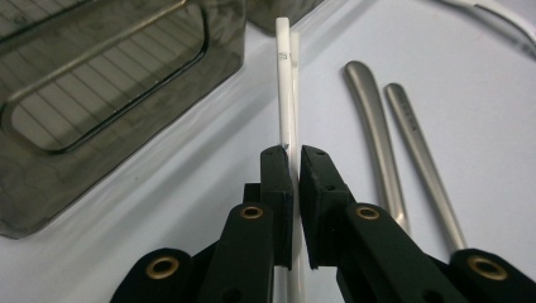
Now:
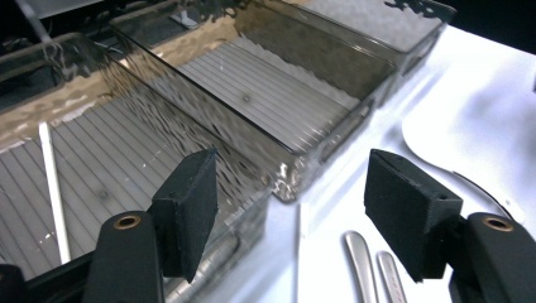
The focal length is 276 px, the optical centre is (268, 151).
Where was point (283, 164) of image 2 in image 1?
out of view
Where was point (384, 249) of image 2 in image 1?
[395, 82]
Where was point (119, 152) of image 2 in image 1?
out of view
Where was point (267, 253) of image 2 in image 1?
[248, 85]
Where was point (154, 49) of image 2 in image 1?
out of view
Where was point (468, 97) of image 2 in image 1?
out of view
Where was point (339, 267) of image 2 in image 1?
[340, 99]
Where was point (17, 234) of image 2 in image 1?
out of view
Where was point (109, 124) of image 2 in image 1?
out of view
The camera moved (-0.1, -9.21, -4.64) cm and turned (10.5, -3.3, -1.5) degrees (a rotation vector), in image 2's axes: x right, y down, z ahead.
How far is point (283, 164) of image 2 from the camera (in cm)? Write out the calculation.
Same point in image 1: out of view, so can't triangulate
Estimated depth ≈ 20.6 cm
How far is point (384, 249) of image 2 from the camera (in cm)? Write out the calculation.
Same point in image 1: (395, 82)
Lens distortion: small
Corrected for the turn = (395, 82) rotated by (-10.5, 3.3, 1.5) degrees = (412, 136)
Disparity in y = 136 − 249 = -113 px
Pixels from centre = 136 − 151 = -15 px
Depth = (focal length × move down − pixels from centre × move ahead) / disparity = (276 × (-9.21) − (-15) × (-4.64)) / (-113) = (-2541.96 − 69.6) / (-113) = -2611.56 / (-113) = 23.1 cm
